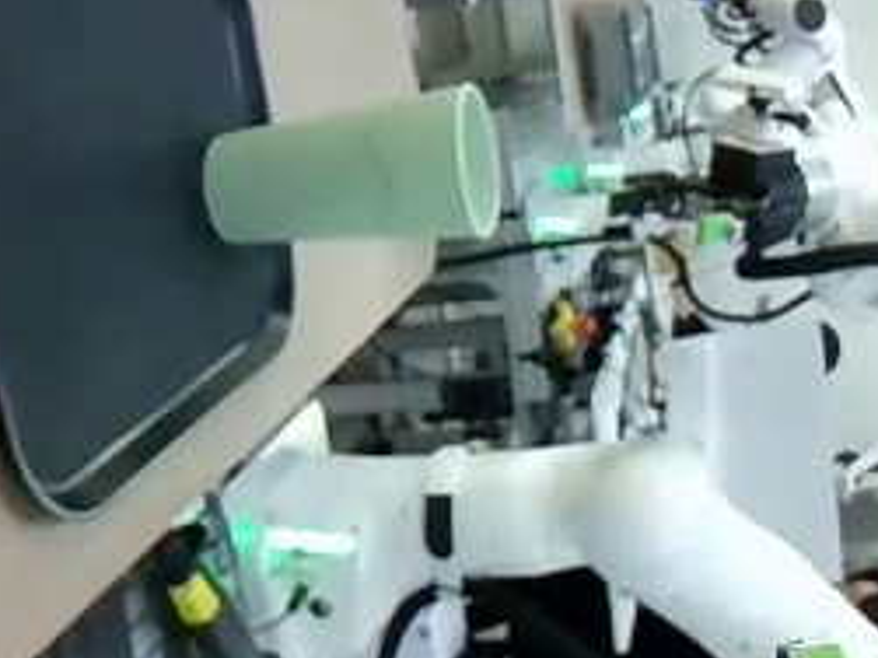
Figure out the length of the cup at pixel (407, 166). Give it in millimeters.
Around 172 mm.
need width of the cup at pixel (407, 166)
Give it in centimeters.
Around 6.9 cm.
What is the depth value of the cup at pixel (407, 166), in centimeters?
Around 68.8 cm.
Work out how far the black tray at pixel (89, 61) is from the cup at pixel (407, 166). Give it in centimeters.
Around 17.9 cm.
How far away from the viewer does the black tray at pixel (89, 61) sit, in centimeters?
Around 63.3 cm.
